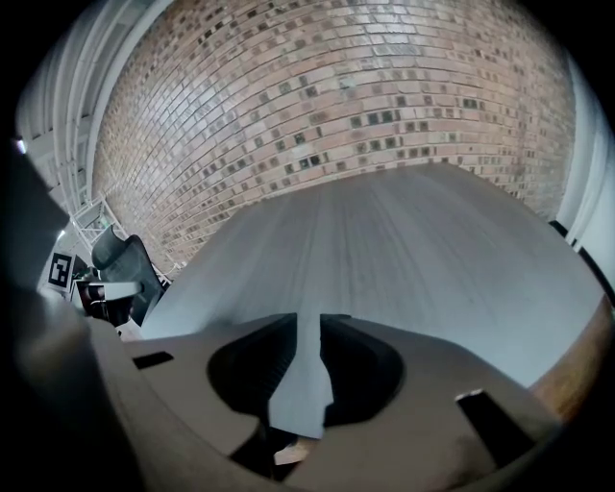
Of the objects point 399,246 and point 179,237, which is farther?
point 179,237

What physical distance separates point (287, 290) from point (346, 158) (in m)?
0.624

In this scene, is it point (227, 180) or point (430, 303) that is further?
point (227, 180)

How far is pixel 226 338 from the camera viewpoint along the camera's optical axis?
54 millimetres

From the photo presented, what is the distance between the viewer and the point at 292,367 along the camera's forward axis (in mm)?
150

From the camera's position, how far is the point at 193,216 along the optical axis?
95.9 centimetres

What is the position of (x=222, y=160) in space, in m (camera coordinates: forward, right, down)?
(0.670, -0.473, -0.453)

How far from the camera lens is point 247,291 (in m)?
0.279

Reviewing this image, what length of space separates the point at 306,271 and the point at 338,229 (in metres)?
0.137

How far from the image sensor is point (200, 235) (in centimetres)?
108.4

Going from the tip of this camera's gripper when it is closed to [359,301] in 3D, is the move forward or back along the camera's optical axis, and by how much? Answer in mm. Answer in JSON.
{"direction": "forward", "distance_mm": 88}

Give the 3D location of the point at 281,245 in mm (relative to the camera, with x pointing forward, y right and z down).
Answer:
(370, -70, 6)

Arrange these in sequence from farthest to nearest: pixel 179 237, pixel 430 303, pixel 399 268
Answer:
1. pixel 179 237
2. pixel 399 268
3. pixel 430 303

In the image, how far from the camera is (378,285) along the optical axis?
202 millimetres

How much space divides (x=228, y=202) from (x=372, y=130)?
88.4 centimetres

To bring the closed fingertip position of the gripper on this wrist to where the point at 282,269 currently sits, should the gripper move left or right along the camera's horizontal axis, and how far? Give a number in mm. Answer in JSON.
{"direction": "left", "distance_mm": 48}

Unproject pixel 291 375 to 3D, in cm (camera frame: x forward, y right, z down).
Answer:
(14.2, -2.0, 16.4)

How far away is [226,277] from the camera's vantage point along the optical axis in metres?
0.338

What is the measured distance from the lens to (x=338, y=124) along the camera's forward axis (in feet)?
1.668

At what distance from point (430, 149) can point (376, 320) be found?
2.580 feet

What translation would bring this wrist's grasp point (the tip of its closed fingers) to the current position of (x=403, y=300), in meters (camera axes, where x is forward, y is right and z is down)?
(0.064, 0.137, 0.026)

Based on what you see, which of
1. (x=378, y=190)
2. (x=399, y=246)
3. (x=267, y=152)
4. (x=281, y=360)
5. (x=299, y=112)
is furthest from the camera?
(x=267, y=152)

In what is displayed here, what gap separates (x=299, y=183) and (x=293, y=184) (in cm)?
3.3

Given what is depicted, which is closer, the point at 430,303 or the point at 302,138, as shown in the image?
the point at 430,303

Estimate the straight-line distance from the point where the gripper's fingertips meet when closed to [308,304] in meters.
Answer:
0.120

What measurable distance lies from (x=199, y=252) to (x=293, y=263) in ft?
1.634

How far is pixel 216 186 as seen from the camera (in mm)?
778
